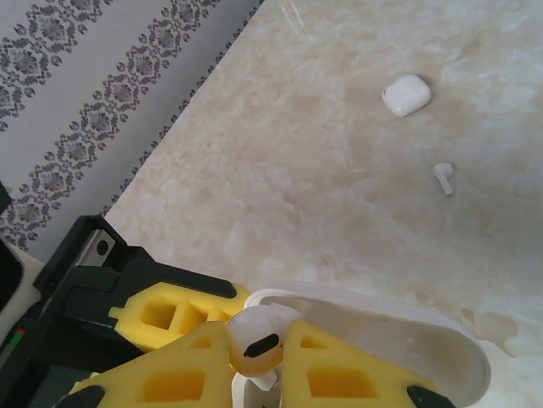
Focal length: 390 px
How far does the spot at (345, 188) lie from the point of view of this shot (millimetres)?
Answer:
I'd estimate 422 mm.
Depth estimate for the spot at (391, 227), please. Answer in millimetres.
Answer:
I'd say 377 mm.
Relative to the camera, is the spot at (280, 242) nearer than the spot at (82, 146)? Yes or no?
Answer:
yes
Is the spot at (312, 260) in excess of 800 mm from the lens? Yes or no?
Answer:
no
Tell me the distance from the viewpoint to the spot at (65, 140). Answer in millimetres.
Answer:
The camera is 584 mm from the spot at (65, 140).
